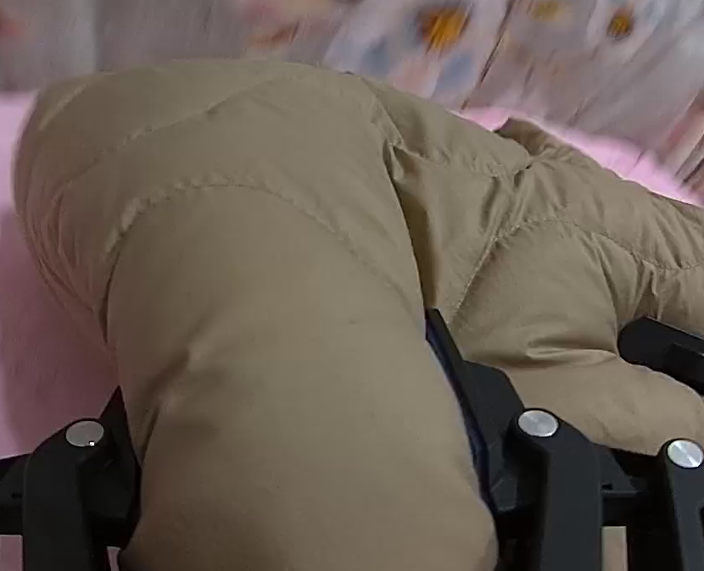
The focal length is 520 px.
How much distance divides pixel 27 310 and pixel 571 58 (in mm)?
695

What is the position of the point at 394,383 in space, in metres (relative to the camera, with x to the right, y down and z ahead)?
(0.007, 0.016, 0.085)

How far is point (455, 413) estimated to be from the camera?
89mm

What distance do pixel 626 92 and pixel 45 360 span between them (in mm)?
839

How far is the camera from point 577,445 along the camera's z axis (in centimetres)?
8.0

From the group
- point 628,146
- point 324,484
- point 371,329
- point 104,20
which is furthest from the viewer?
point 628,146

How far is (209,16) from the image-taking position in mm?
413

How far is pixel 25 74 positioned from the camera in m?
0.37

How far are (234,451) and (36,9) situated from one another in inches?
17.29

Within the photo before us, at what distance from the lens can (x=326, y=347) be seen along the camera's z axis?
0.279 ft

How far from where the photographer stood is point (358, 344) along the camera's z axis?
0.09 meters

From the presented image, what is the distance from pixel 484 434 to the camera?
0.09m

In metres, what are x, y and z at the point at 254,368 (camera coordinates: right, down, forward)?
(-0.015, 0.013, 0.081)

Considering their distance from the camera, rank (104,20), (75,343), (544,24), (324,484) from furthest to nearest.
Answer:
(544,24) > (104,20) > (75,343) > (324,484)

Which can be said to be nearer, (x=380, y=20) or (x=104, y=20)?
(x=104, y=20)

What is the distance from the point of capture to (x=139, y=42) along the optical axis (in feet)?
1.32

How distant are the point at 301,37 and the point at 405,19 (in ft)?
0.38

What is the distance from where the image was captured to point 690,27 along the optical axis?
0.64m

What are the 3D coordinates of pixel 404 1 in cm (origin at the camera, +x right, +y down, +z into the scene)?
(5.9, -28.9, 47.9)

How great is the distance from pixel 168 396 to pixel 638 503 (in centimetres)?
8.2

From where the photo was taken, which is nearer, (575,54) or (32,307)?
(32,307)

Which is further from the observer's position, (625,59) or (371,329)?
(625,59)

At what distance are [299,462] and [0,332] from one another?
22.3 cm
